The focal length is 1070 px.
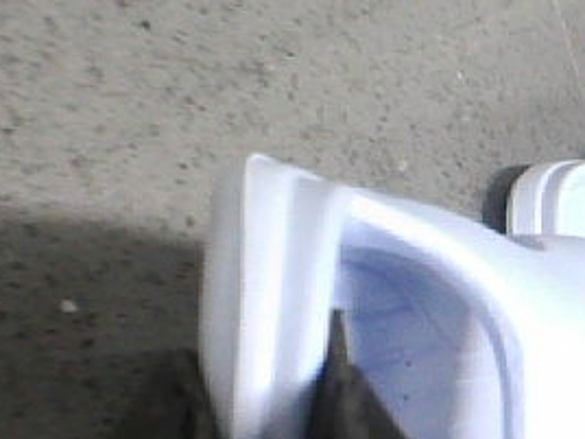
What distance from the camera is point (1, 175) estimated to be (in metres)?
0.22

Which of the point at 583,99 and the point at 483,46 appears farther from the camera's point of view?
the point at 583,99

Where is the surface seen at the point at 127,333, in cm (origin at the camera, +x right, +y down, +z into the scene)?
(-3.6, 2.5, 23.6)

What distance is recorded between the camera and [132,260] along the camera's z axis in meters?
0.24

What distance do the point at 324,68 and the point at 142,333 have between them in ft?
0.40

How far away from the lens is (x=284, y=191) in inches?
5.28

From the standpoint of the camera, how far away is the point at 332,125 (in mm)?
320

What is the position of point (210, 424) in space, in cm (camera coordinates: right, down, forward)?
(-0.9, 2.1, 11.2)

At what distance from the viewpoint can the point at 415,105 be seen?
1.182 feet

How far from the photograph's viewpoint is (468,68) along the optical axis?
0.40m

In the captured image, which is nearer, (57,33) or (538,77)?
(57,33)

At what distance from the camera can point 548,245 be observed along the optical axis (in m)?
0.20

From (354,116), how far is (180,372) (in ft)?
0.72

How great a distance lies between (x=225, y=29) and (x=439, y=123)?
10.2 centimetres

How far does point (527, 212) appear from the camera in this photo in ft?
1.21

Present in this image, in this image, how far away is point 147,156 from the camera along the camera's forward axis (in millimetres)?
258

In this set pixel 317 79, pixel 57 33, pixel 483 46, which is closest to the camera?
pixel 57 33

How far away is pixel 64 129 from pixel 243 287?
129 millimetres

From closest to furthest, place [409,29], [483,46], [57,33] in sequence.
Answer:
[57,33] < [409,29] < [483,46]

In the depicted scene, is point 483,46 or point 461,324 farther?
point 483,46

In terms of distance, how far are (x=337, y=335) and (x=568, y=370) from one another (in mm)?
50

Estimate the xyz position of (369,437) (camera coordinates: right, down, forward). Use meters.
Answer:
(0.007, 0.020, 0.101)

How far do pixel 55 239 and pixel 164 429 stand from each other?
13.3 centimetres
